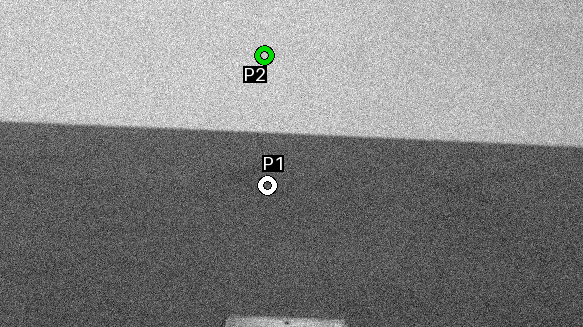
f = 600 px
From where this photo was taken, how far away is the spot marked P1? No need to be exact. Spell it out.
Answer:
fifty-two centimetres
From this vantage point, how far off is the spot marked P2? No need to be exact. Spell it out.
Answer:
fifty-nine centimetres
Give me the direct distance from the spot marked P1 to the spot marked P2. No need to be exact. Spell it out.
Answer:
fifteen centimetres
